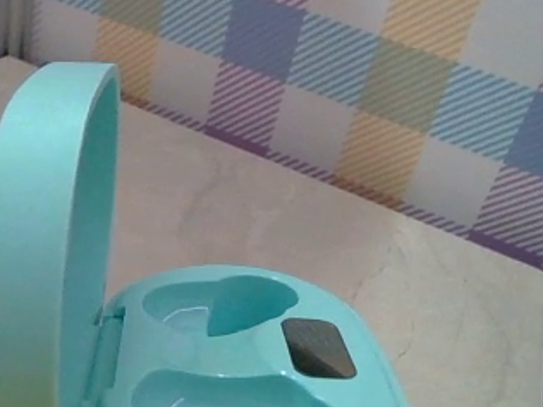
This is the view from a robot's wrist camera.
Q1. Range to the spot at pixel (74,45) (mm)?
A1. That's 896 mm.

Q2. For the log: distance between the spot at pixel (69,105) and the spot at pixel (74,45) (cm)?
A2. 89.1 cm

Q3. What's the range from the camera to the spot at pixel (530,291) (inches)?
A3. That's 27.0 in.

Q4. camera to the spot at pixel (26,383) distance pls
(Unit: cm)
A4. Roughly 6.0 cm.

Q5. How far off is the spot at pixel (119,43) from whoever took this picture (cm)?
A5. Around 87.1 cm.

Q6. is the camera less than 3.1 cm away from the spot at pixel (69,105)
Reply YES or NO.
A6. NO.

